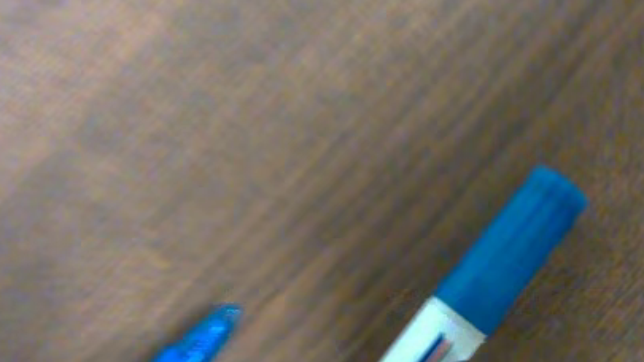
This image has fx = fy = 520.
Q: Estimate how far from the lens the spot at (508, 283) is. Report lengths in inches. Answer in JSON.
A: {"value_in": 4.2}
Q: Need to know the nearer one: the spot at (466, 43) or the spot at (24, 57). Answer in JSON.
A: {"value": "spot at (466, 43)"}
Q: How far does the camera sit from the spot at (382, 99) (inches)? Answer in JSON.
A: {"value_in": 5.4}
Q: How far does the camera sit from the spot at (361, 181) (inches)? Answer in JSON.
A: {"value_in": 5.3}
